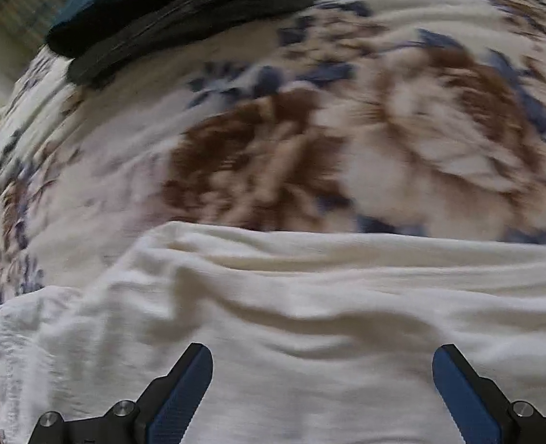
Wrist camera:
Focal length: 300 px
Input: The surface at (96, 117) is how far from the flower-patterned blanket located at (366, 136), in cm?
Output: Around 37.2 centimetres.
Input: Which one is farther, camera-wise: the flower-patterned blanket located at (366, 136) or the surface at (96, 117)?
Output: The surface at (96, 117).
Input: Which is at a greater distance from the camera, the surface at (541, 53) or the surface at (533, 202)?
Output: The surface at (541, 53).
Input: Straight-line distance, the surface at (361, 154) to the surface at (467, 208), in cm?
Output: Around 9.1 centimetres.
